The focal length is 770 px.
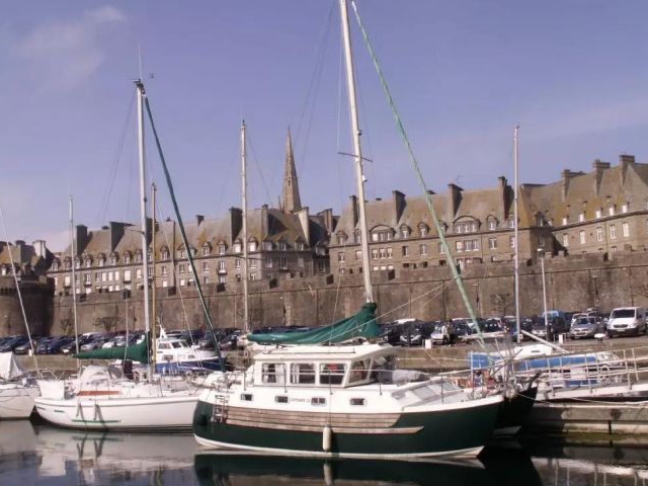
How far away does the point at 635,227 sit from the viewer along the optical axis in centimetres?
6917

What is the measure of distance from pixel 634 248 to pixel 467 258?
16002mm

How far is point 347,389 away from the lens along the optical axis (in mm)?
19393

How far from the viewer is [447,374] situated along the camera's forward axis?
23.9 metres

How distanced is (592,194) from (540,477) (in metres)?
62.2

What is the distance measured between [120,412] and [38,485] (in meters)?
6.34

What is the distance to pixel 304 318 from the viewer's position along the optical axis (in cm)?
6818

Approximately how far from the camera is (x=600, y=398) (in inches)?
889

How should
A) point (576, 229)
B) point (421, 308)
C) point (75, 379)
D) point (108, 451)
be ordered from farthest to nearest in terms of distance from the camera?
1. point (576, 229)
2. point (421, 308)
3. point (75, 379)
4. point (108, 451)

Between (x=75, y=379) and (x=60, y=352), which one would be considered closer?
(x=75, y=379)

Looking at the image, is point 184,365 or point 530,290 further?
point 530,290

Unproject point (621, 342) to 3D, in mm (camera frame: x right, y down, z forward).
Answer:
(13047, 4380, 33833)

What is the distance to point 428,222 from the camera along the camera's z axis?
79919 millimetres

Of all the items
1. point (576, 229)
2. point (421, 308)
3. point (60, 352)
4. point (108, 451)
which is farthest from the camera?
point (576, 229)

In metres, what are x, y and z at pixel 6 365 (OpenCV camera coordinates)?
(-13.69, 5.26, 33.13)

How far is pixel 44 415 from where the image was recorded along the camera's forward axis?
28646 millimetres

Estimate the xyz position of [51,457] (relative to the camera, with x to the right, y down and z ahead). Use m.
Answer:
(-8.31, 6.52, 23.40)

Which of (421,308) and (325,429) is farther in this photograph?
(421,308)

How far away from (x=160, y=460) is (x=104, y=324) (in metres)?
59.0

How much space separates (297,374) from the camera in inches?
797

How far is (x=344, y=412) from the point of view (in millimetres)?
19018

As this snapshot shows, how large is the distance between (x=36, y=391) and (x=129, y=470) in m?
12.0

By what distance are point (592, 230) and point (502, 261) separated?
17.7 m
